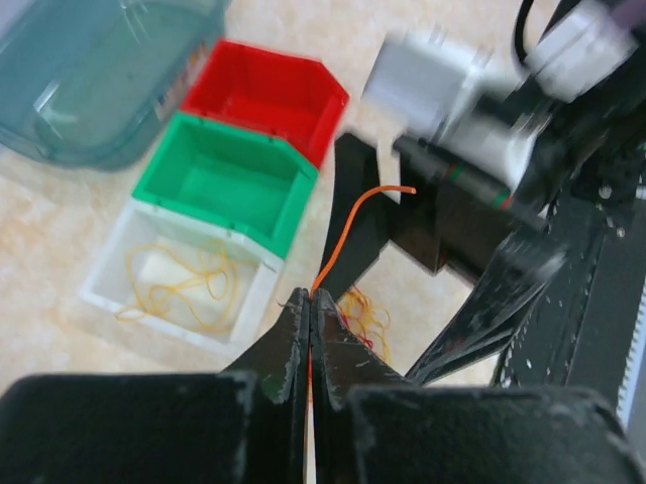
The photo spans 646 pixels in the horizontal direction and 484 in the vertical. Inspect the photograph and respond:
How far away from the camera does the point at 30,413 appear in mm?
31

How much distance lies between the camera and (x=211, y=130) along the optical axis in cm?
50.9

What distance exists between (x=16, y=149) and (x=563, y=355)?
2.215 feet

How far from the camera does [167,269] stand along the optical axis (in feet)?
1.718

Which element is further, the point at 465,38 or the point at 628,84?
the point at 465,38

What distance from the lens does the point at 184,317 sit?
50.3 centimetres

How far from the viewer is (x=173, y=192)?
21.46 inches

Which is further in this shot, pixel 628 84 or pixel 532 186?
pixel 532 186

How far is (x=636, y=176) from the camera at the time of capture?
536 mm

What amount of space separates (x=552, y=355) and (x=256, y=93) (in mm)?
492

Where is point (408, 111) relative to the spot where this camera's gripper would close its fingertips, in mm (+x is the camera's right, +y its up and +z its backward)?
(34, 66, -6)

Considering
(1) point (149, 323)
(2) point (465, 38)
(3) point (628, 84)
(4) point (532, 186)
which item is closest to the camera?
(3) point (628, 84)

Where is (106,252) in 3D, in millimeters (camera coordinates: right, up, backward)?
(-231, -11, -456)

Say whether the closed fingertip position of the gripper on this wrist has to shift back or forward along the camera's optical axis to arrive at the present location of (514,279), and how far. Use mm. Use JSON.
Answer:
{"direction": "forward", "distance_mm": 27}

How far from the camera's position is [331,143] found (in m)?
0.585

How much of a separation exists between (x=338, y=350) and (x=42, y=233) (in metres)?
0.590

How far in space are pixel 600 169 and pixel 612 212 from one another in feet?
0.177

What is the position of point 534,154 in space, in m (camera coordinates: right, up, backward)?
(0.106, 0.044, -0.221)

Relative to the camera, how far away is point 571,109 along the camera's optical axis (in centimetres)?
21.1

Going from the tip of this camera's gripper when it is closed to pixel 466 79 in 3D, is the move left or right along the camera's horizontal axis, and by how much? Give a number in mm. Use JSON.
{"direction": "right", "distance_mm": 51}

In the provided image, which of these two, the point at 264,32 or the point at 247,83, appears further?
the point at 264,32

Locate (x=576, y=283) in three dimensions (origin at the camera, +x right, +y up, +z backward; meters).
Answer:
(0.291, -0.048, -0.504)

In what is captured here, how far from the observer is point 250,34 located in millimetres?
657

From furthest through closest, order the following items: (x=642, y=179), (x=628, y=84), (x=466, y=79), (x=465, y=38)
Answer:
(x=465, y=38), (x=642, y=179), (x=628, y=84), (x=466, y=79)

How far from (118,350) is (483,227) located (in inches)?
17.71

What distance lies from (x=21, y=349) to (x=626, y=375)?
0.676 metres

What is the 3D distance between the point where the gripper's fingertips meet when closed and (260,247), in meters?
0.330
